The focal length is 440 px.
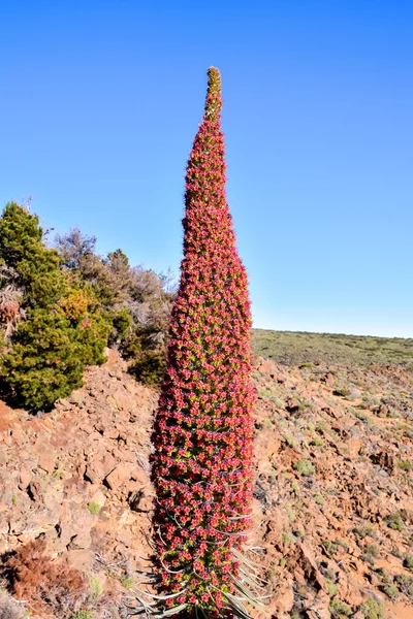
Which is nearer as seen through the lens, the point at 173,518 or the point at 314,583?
the point at 173,518

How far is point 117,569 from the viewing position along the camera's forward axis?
8.44m

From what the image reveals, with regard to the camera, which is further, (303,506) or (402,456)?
(402,456)

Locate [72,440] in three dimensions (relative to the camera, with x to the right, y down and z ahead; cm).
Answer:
(-342, 335, 1131)

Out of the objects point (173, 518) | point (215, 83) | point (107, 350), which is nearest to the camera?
point (173, 518)

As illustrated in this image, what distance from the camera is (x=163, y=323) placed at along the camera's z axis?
18.8 metres

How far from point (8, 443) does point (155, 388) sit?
688 cm

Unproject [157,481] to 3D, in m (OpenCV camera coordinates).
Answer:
(-0.53, 1.85, 4.77)

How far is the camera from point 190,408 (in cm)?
475

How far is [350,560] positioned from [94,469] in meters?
6.53

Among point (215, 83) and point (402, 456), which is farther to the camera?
point (402, 456)

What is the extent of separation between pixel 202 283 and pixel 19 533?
20.8 ft

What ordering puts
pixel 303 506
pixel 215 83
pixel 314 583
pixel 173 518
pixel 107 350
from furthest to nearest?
pixel 107 350 > pixel 303 506 > pixel 314 583 > pixel 215 83 > pixel 173 518

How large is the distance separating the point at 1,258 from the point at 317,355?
37811mm

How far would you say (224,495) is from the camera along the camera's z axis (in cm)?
462

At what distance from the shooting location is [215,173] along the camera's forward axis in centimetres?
539

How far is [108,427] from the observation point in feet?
40.7

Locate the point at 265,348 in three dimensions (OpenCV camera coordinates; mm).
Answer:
(6776, 4419, 50406)

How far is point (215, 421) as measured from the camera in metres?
4.68

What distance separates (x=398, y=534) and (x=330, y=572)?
137 inches

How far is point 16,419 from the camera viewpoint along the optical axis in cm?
1097

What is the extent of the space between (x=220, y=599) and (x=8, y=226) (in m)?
12.4

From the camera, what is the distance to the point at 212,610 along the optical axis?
180 inches
